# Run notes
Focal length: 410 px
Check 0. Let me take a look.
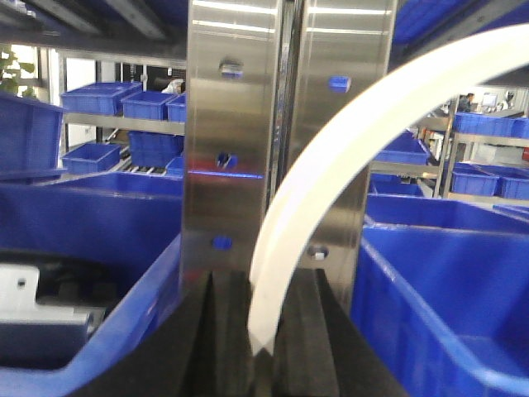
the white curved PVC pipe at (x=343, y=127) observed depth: 9.9 centimetres
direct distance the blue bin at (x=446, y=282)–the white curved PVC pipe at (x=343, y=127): 60.1 centimetres
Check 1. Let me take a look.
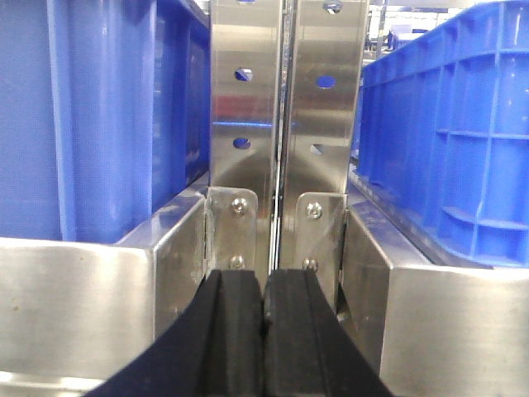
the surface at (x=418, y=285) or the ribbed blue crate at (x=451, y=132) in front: The surface at (x=418, y=285)
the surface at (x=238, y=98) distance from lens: 29.1 centimetres
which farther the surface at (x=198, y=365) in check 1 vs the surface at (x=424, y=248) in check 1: The surface at (x=424, y=248) in check 1
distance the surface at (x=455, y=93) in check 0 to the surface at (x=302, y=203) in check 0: 4.4 centimetres
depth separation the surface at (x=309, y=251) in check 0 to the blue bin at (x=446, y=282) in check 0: 23.2 centimetres
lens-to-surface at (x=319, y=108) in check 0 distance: 22.0 centimetres
